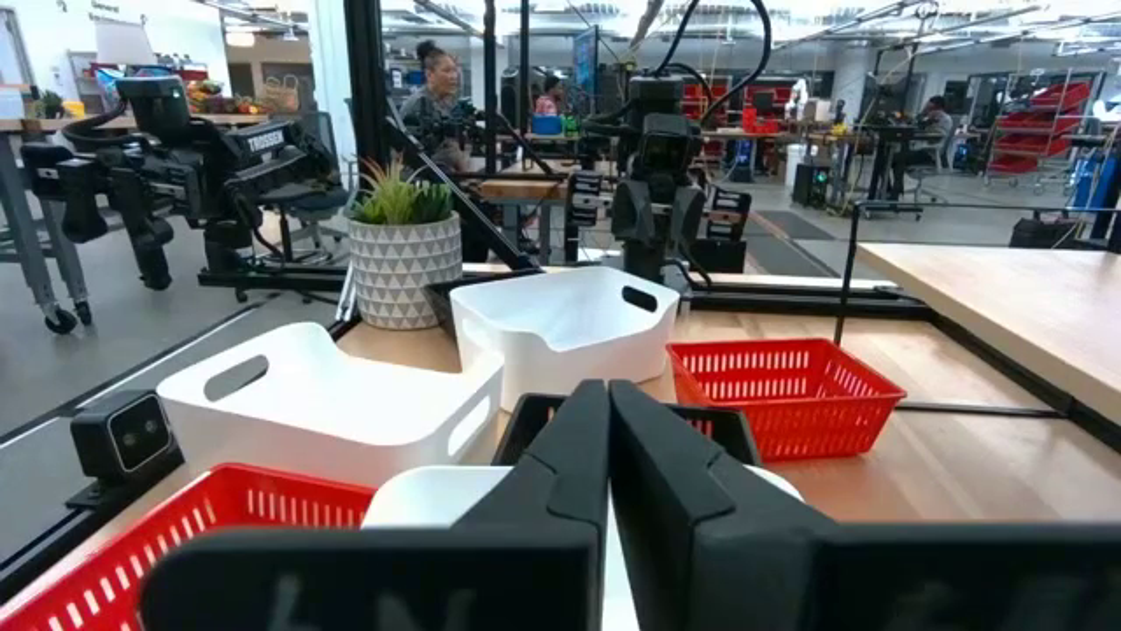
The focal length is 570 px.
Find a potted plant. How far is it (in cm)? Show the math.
Position in the image: (407, 256)
Edge pixels: (400, 160), (410, 328)
Apparent span = sqrt((410 - 400)^2 + (328 - 160)^2) = 168 px
Physical span ≈ 20.2 cm
Depth = focal length * physical span / apparent span = 570 * 20.2 / 168 = 68.5 cm
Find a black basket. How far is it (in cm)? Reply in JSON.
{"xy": [722, 423], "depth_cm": 38.7}
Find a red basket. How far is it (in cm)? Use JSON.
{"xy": [834, 404], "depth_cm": 41.3}
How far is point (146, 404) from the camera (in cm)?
39.5
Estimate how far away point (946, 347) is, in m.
0.653
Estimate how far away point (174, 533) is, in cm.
29.1
